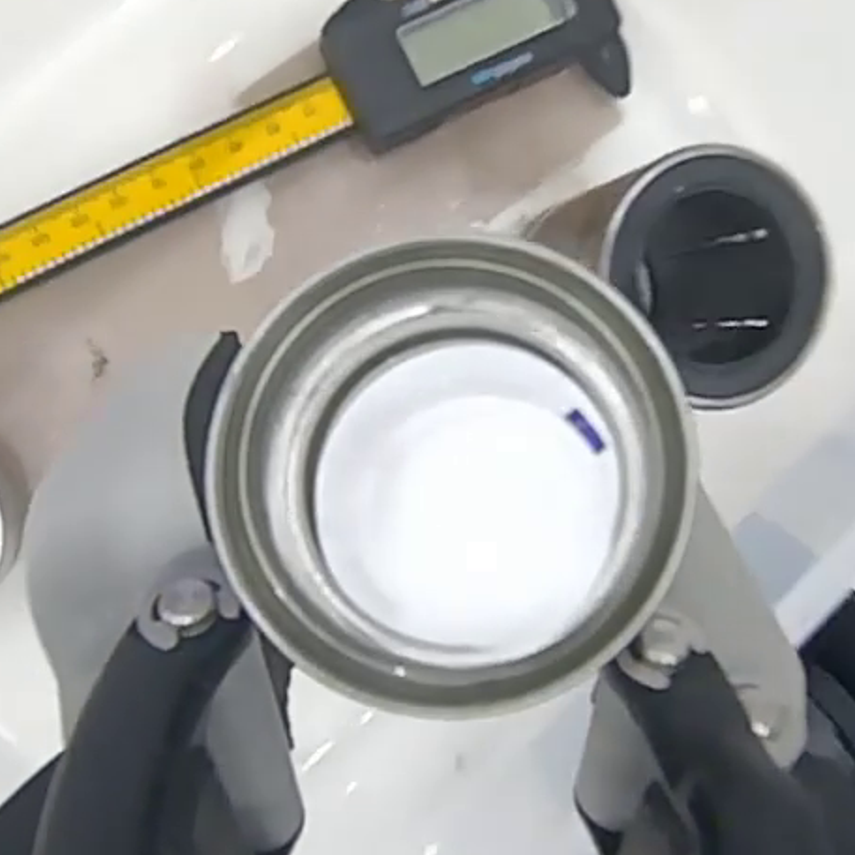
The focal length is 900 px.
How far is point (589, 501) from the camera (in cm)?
9.4
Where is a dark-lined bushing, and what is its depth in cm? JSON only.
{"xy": [715, 300], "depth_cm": 18.9}
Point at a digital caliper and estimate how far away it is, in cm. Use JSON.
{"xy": [177, 162], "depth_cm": 21.1}
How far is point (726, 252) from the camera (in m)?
0.187
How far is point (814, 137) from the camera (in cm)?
25.4
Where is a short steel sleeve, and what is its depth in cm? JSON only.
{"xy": [244, 501], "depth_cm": 9.3}
